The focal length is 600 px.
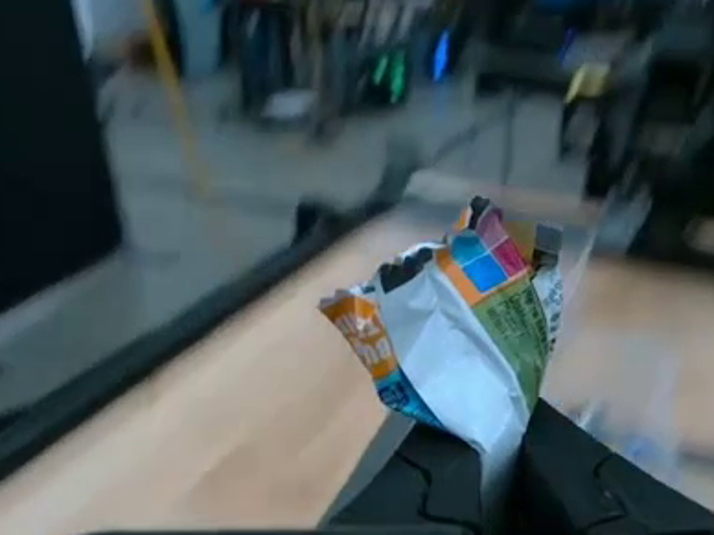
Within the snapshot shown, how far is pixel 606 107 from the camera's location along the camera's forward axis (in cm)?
50.6

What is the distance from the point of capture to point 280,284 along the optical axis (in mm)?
657

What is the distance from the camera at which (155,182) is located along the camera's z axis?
3.807 m

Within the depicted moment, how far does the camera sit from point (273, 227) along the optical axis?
3.154 metres

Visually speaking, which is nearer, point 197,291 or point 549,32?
point 549,32

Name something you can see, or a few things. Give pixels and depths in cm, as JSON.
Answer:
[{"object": "silvery granola bar", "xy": [460, 331], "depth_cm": 8.7}]

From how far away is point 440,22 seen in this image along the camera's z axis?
4.304 m

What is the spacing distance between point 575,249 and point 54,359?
6.223ft

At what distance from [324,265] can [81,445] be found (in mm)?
333

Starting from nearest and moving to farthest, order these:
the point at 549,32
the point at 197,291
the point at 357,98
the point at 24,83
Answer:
the point at 549,32, the point at 24,83, the point at 197,291, the point at 357,98

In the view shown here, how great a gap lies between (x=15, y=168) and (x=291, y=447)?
222.2 centimetres

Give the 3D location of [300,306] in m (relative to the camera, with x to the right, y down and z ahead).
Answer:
(-0.055, 0.040, 0.615)

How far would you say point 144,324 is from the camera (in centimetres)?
227.8

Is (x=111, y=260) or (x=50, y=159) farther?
(x=111, y=260)

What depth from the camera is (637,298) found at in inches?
24.37

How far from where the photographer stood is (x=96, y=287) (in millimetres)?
2552

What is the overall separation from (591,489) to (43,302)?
105.73 inches

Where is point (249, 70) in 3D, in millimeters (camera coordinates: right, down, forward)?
(-783, -1458, 4597)
